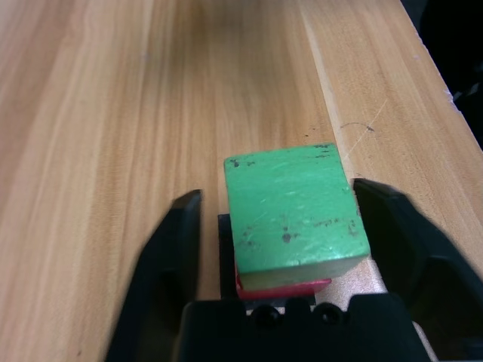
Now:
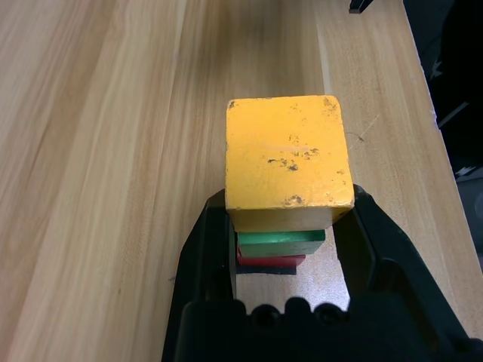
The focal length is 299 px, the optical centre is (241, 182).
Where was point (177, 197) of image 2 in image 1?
[153, 218]
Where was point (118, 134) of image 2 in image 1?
[78, 149]
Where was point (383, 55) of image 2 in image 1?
[379, 37]
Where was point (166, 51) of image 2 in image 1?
[132, 53]
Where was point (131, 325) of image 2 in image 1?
out of view
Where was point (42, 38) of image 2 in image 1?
out of view
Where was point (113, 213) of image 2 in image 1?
[71, 246]
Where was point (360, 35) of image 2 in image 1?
[350, 19]
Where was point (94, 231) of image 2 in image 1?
[46, 273]
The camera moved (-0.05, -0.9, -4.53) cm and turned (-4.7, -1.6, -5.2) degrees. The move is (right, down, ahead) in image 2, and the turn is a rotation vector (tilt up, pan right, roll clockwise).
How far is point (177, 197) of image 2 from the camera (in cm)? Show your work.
Match in image 1: (153, 218)
Lens distortion: small
Without the rotation = (153, 218) rotated by (4.7, 1.6, 5.2) degrees = (161, 186)
Disparity in x = 161 - 177 = -16 px
Pixels from centre = 161 - 241 = -80 px
Depth = (focal length * move right - pixels from centre * move ahead) / disparity = (299 * (-0.05) - (-80) * (-4.53)) / (-16) = (-14.95 - 362.4) / (-16) = -377.35 / (-16) = 23.6 cm
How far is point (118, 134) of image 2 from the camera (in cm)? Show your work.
Match in image 1: (78, 149)
Lens distortion: small
Without the rotation = (78, 149) rotated by (4.7, 1.6, 5.2) degrees = (91, 110)
Disparity in x = 91 - 118 = -27 px
Pixels from centre = 91 - 241 = -150 px
Depth = (focal length * move right - pixels from centre * move ahead) / disparity = (299 * (-0.05) - (-150) * (-4.53)) / (-27) = (-14.95 - 679.5) / (-27) = -694.45 / (-27) = 25.7 cm
